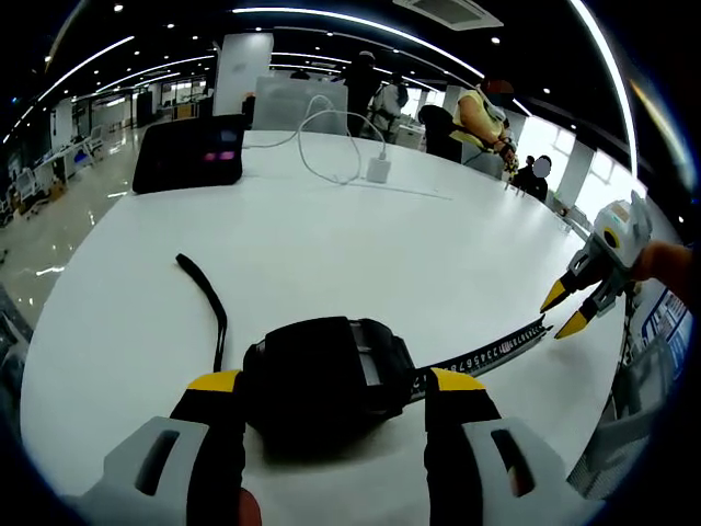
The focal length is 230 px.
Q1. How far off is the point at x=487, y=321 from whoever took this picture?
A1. 22.6 centimeters.

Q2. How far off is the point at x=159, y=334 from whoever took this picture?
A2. 14.4 centimeters.

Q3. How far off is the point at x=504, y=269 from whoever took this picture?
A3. 32.8 centimeters.

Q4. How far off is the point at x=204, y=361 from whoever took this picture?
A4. 14.2 centimeters.

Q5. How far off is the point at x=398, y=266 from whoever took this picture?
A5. 27.2 centimeters.

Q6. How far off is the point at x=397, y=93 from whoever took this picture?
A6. 220.4 centimeters.

